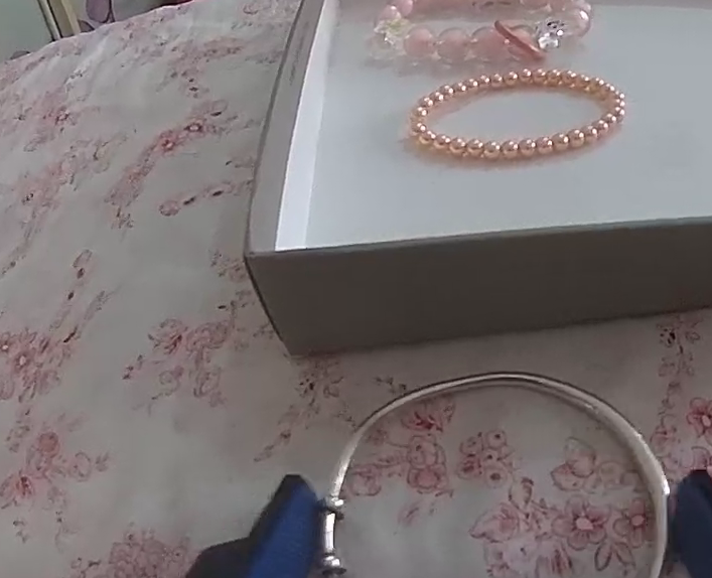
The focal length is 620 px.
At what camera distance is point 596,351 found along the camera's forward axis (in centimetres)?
13.5

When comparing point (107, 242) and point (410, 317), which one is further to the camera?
point (107, 242)

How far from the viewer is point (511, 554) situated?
4.29 inches

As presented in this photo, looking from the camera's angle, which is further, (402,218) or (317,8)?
(317,8)

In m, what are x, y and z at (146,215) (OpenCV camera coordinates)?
(-0.071, -0.025, 0.200)

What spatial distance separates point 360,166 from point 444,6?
11.1 centimetres

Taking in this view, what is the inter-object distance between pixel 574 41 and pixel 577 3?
0.072 ft

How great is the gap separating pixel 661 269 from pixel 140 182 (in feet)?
0.57

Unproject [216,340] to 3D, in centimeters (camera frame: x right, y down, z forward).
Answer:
(-3.7, 1.3, 15.9)

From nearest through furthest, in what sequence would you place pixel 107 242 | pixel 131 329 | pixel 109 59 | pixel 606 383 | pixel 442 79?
pixel 606 383
pixel 131 329
pixel 107 242
pixel 442 79
pixel 109 59

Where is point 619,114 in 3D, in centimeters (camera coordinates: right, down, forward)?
(8.4, -5.9, 18.5)

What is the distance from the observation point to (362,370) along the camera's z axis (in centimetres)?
14.4

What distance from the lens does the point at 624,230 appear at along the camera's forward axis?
113 mm

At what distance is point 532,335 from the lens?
0.14 m

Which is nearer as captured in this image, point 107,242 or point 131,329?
point 131,329

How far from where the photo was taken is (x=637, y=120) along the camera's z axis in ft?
0.61

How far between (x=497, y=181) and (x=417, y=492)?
9.6 centimetres

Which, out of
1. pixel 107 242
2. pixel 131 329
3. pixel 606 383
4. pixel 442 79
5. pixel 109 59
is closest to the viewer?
pixel 606 383

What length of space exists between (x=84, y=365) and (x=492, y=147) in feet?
0.45

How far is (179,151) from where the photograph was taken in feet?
0.73

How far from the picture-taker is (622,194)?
0.17m

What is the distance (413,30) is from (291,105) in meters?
0.08

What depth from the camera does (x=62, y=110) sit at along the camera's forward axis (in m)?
0.28
